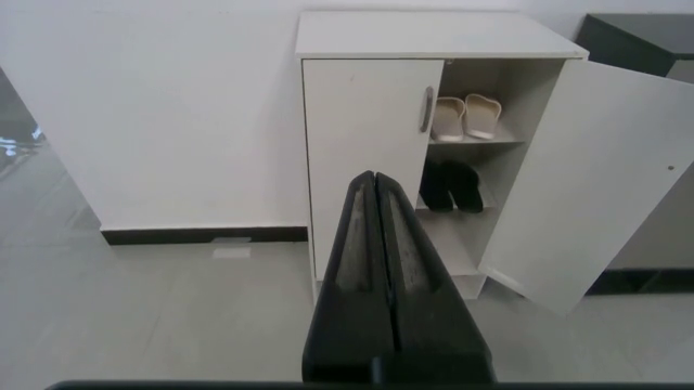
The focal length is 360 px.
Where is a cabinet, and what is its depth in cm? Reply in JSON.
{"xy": [435, 31], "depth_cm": 63.8}
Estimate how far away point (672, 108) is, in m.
0.53
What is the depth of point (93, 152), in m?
0.91
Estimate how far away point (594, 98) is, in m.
0.58
